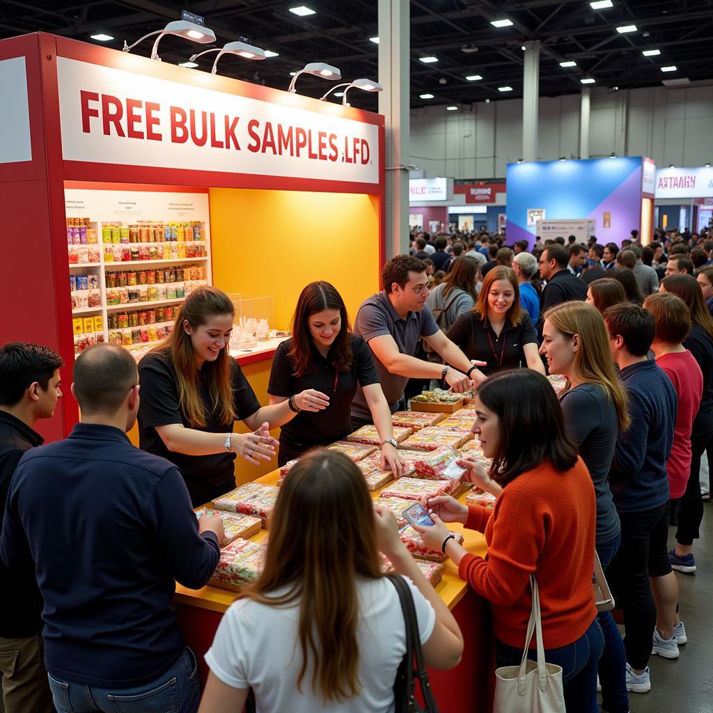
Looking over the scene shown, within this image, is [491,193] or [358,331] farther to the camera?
[491,193]

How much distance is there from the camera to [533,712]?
203cm

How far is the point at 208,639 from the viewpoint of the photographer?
2137 millimetres

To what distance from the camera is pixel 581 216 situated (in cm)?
1617

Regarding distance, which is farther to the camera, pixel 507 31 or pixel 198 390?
pixel 507 31

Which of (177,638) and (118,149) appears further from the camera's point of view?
(118,149)

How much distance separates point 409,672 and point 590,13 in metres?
15.3

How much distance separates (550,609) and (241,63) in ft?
60.2

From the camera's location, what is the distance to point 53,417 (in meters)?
3.74

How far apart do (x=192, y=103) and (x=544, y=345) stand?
9.92 ft

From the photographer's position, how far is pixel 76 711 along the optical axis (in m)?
1.83

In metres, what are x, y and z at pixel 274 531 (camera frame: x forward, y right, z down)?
(1.38, -0.16, 0.34)

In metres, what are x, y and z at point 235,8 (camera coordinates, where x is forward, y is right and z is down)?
(12.80, -2.15, -6.20)

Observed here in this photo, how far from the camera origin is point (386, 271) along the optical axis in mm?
4027

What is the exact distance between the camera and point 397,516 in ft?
8.24

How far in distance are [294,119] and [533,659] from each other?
4531 millimetres

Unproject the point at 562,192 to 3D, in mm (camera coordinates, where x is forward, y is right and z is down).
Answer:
(16203, 4648, -3691)

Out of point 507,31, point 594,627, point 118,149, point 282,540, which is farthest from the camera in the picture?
point 507,31

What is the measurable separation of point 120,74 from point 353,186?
2.62m

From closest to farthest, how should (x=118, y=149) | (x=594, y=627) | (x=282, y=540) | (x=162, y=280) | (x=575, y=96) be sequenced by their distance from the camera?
(x=282, y=540), (x=594, y=627), (x=118, y=149), (x=162, y=280), (x=575, y=96)

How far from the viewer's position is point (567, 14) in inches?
565

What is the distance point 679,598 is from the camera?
414 cm

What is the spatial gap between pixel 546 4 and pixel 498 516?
13.2m
